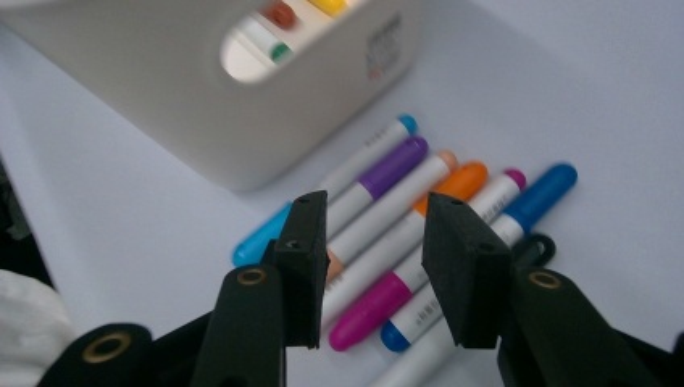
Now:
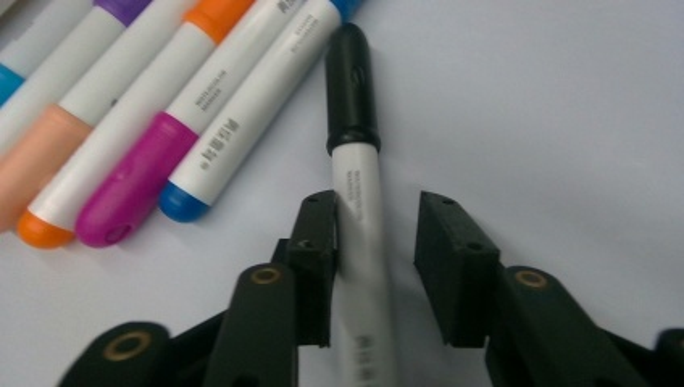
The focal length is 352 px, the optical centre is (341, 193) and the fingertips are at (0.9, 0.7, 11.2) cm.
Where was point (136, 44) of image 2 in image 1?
[379, 215]
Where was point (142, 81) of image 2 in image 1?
[381, 245]
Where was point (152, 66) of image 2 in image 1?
[387, 235]
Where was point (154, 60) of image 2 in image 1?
[387, 228]
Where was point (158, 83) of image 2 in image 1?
[390, 249]
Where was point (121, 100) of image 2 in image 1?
[365, 254]
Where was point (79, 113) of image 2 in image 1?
[338, 255]
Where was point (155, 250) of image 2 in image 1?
[366, 361]
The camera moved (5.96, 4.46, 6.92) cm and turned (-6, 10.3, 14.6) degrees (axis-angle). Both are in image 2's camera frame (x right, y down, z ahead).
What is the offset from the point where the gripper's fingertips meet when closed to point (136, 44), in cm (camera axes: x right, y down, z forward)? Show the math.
Same point in image 1: (379, 215)
Lens distortion: small
Without the rotation = (379, 215) rotated by (6, -10.3, -14.6) degrees = (316, 176)
Parallax in x = 316 − 136 = 180 px
Pixels from centre = 316 − 341 = -25 px
Depth = (focal length × move right − pixels from centre × move ahead) ÷ parallax = (352 × 5.96 − (-25) × 6.92) ÷ 180 = (2097.92 − (-173)) ÷ 180 = 2270.92 ÷ 180 = 12.6 cm
Right of the camera = (x − centre x) × depth ÷ focal length = (136 − 341) × 12.6 ÷ 352 = -7.3 cm
Down from the camera = (y − centre y) × depth ÷ focal length = (44 − 193) × 12.6 ÷ 352 = -5.3 cm
From the fingertips = (right, down, depth) − fingertips = (-7.3, -5.3, 12.6) − (0.9, 0.7, 11.2) = (-8.2, -6.0, 1.4) cm
Between the fingers? no
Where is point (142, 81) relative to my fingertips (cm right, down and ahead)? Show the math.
Same point in image 1: (381, 245)
Lens distortion: small
Without the rotation = (381, 245) rotated by (6, -10.3, -14.6) degrees = (325, 204)
Parallax in x = 325 − 142 = 183 px
Pixels from centre = 325 − 341 = -16 px
Depth = (focal length × move right − pixels from centre × move ahead) ÷ parallax = (352 × 5.96 − (-16) × 6.92) ÷ 183 = (2097.92 − (-110.72)) ÷ 183 = 2208.64 ÷ 183 = 12.1 cm
Right of the camera = (x − centre x) × depth ÷ focal length = (142 − 341) × 12.1 ÷ 352 = -6.8 cm
Down from the camera = (y − centre y) × depth ÷ focal length = (81 − 193) × 12.1 ÷ 352 = -3.9 cm
From the fingertips = (right, down, depth) − fingertips = (-6.8, -3.9, 12.1) − (0.9, 0.7, 11.2) = (-7.7, -4.6, 0.9) cm
Between the fingers? no
